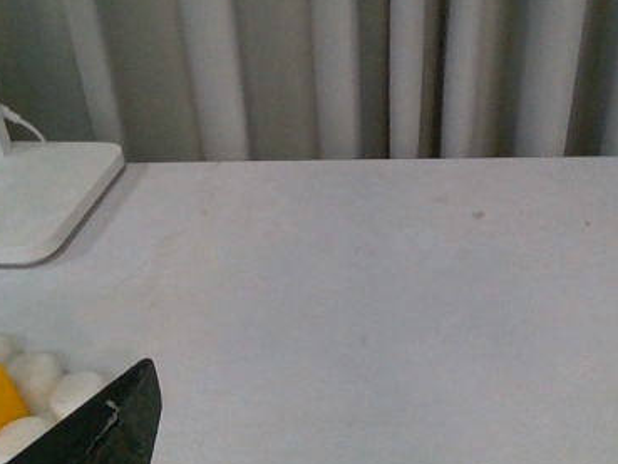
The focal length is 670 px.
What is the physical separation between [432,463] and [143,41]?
0.426 metres

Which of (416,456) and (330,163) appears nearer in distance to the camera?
(416,456)

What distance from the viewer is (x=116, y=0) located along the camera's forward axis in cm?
54.9

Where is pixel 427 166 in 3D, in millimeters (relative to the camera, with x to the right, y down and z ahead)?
(99, -54, 547)

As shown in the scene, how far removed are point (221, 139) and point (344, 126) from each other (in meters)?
0.106

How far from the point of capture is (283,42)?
1.819ft

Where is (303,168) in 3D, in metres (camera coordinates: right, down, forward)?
(-0.003, -0.053, 0.560)

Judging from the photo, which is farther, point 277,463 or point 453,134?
point 453,134

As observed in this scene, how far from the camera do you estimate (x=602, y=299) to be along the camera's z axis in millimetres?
372

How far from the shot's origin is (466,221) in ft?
1.513

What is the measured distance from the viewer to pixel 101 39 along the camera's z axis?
547 millimetres

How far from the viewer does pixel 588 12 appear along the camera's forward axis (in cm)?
50.5

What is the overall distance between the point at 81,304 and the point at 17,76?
0.925 ft

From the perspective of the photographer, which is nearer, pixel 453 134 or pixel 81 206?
pixel 81 206

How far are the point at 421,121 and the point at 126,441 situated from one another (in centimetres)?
50.5

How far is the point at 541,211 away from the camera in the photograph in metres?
0.466

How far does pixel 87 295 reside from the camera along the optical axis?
41.5 centimetres

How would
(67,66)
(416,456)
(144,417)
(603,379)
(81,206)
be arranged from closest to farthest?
(144,417) < (416,456) < (603,379) < (81,206) < (67,66)

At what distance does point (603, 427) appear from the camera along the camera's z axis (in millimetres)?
290

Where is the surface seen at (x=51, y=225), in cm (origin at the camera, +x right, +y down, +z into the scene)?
(-16.6, -0.4, 44.7)

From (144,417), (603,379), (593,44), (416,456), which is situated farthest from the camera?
(593,44)

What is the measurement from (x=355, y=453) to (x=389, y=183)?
0.886ft

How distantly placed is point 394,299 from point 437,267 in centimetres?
4.2
